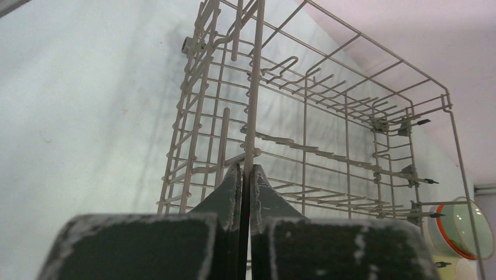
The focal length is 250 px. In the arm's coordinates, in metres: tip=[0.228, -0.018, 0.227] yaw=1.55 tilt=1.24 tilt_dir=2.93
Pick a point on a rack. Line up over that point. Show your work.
Rack: pixel (327, 111)
Where the gripper would land: (171, 197)
Gap right in the picture ~ 0.305 m
Gap up in the picture ~ 0.188 m
Picture right, in the arm's axes = (cos(yaw), sin(yaw)) = (cos(1.55), sin(1.55)) = (0.021, 1.000)
Picture up, in the arm's axes = (-sin(yaw), cos(yaw)) = (-1.000, 0.021)
Move = gap right * picture right + gap up * picture up = 0.305 * (0.021, 1.000) + 0.188 * (-1.000, 0.021) = (-0.182, 0.309) m
Goal = tip + move = (0.228, -0.018) + (-0.182, 0.309) = (0.046, 0.291) m
Length of the move = sqrt((-0.182)**2 + 0.309**2) = 0.359 m
Lined up already (within 0.02 m)? 0.359 >= 0.02, so no
